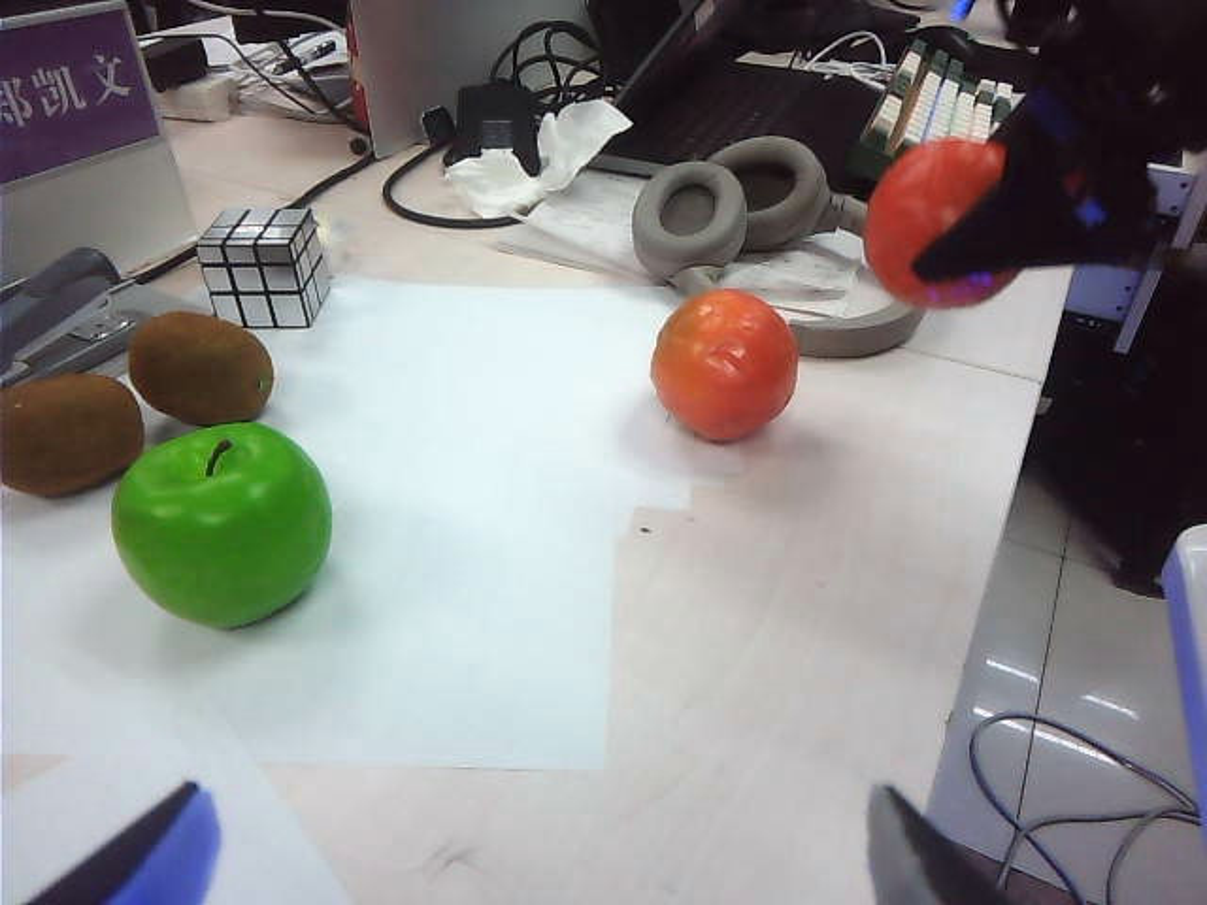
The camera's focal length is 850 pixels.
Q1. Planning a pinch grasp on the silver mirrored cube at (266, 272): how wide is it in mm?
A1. Roughly 77 millimetres

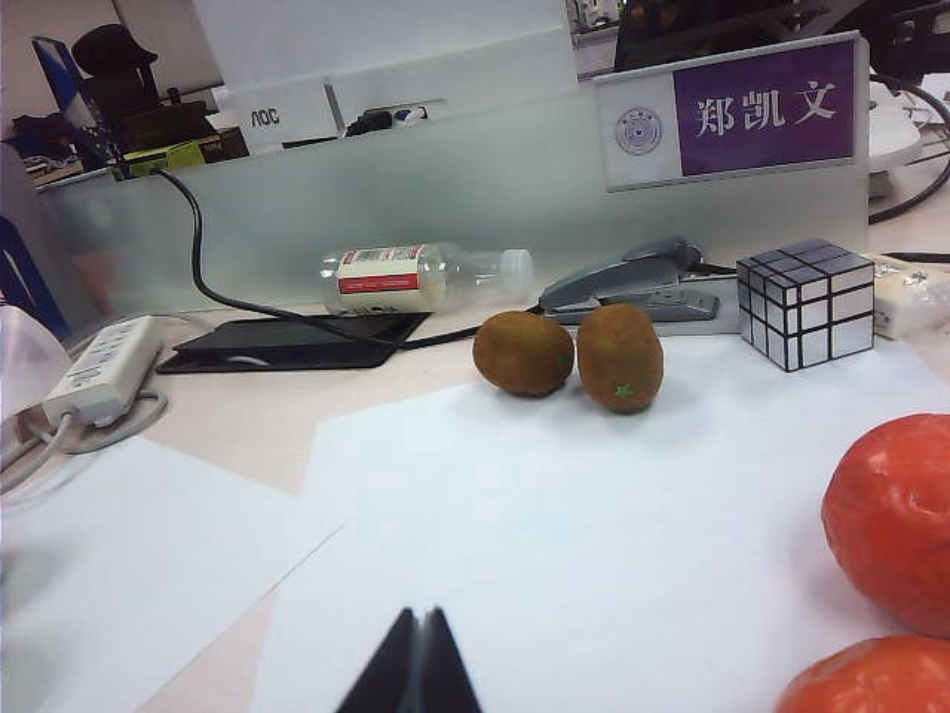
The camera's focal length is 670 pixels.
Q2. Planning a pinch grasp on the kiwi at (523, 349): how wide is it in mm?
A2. Roughly 70 millimetres

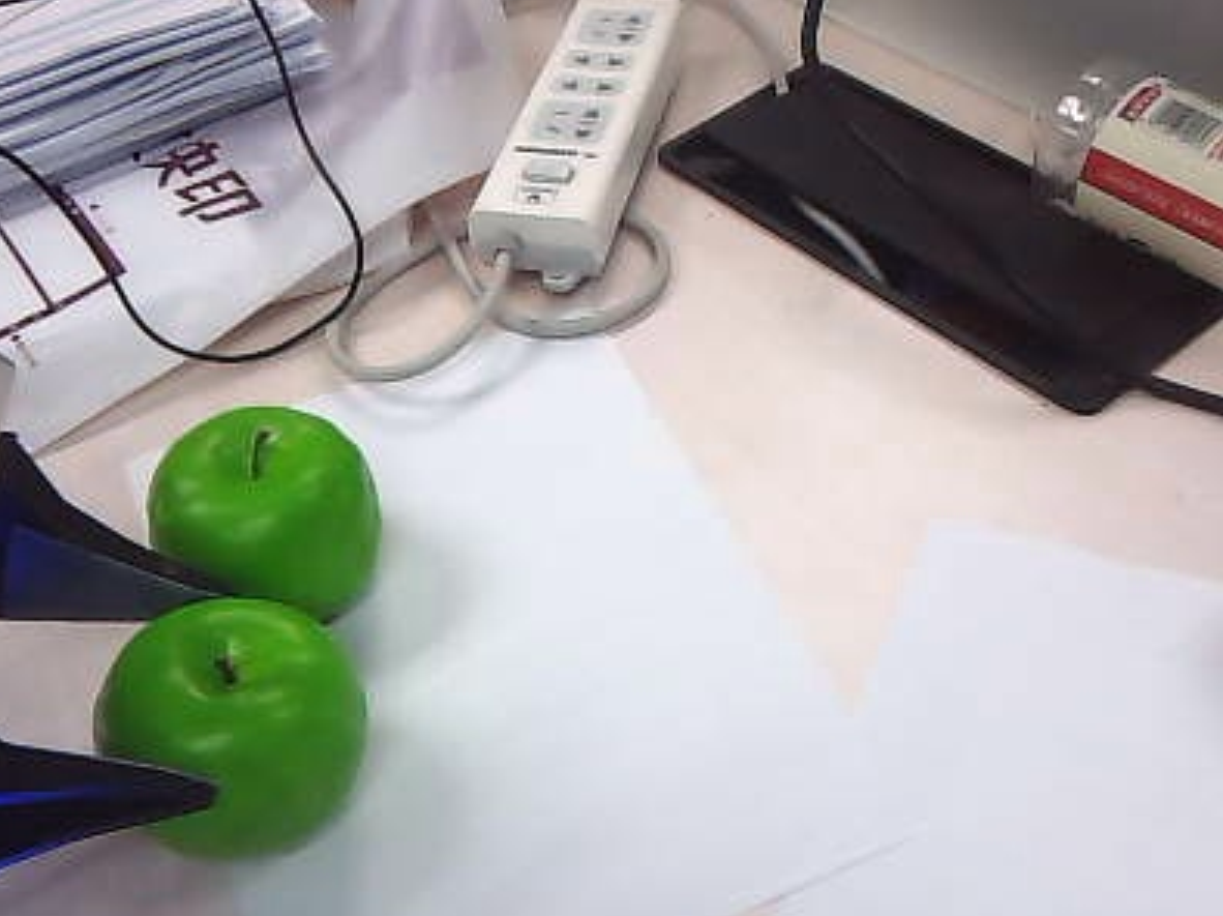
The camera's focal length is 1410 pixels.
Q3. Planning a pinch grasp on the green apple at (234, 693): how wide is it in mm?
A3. Roughly 63 millimetres

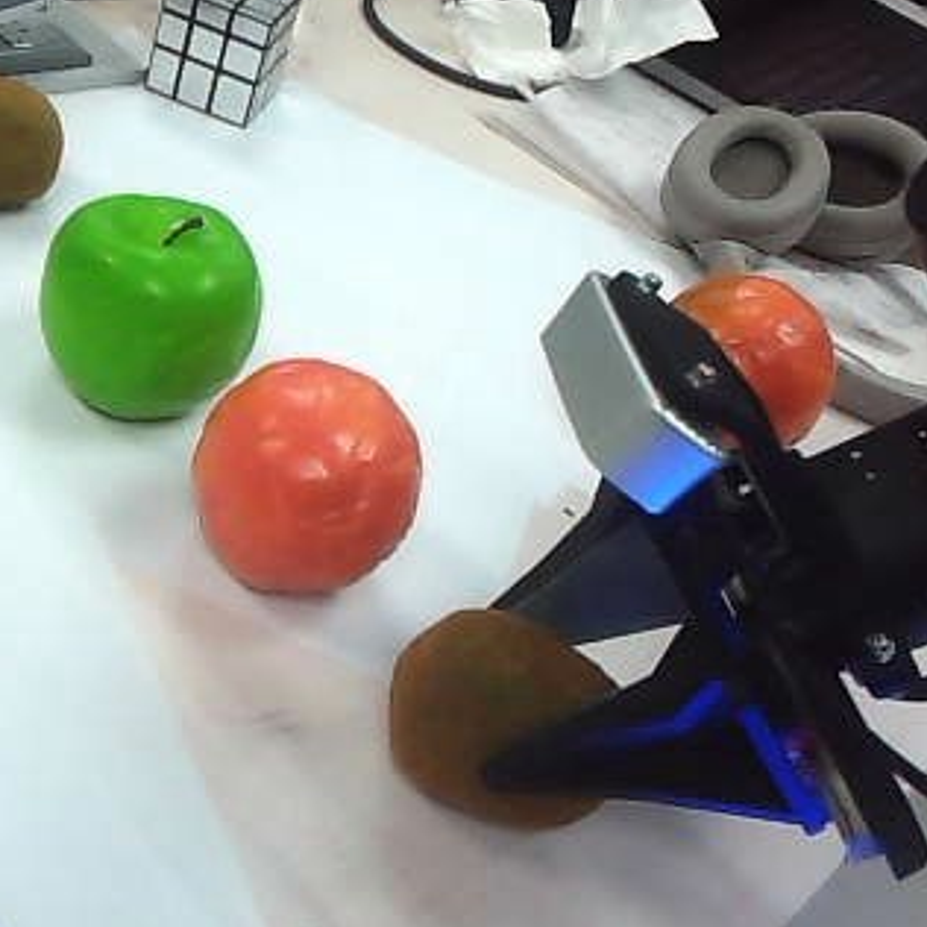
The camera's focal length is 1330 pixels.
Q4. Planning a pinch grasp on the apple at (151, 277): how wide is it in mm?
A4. Roughly 76 millimetres

